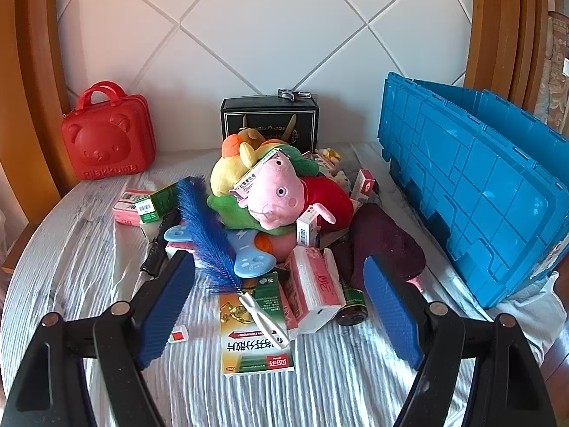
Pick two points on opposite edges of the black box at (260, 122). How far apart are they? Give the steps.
True size ≈ 27.7 cm
Edge pixels: (221, 120), (317, 125)
Size in the image = √((317 - 221)² + (125 - 120)²) = 96 px
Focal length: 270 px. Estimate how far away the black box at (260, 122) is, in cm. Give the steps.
Distance from the camera = focal length · true size / size in the image = 270 · 27.7 / 96 = 77.9 cm
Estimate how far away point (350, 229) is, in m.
0.45
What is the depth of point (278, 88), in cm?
81.5
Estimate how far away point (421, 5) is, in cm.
67.3
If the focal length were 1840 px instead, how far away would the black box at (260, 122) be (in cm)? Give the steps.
Distance from the camera = focal length · true size / size in the image = 1840 · 27.7 / 96 = 530.9 cm
